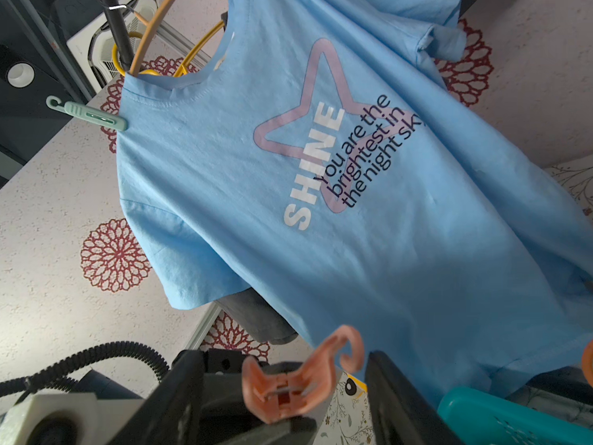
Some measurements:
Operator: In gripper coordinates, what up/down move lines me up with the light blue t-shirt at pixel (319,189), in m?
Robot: 0.029 down
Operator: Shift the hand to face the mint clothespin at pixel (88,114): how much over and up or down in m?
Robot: 0.214 left, 0.050 up
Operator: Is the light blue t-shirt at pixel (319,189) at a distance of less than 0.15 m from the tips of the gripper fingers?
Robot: Nope.
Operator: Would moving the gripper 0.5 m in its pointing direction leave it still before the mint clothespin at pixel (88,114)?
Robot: Nope.
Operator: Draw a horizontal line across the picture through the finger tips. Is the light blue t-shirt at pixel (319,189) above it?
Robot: Yep.
